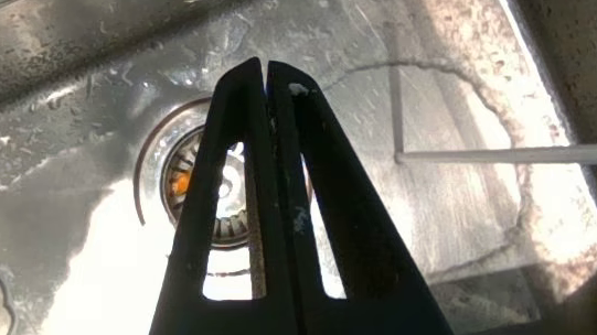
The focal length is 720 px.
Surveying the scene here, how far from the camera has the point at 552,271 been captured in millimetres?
475

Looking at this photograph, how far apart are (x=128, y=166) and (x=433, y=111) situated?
0.593ft

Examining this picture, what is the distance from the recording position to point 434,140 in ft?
1.440

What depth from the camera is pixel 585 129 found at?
44.2 centimetres

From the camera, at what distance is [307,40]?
413 mm

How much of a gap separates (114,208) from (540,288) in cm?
26.7

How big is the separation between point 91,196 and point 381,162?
0.169 meters

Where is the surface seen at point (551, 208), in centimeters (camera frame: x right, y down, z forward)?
(15.4, 2.4, 47.2)

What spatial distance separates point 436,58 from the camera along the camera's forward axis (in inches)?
17.07

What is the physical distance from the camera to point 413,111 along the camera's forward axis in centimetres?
43.3

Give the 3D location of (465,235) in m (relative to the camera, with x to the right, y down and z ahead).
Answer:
(0.098, 0.040, 0.454)

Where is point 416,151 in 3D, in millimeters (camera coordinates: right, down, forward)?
(68, -10, 437)

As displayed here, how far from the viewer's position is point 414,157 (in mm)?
437

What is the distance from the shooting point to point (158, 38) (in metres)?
0.392

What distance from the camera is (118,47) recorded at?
0.384 meters

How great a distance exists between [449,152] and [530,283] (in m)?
0.103

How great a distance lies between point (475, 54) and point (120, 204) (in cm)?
22.5

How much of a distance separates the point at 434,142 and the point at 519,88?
0.202 ft
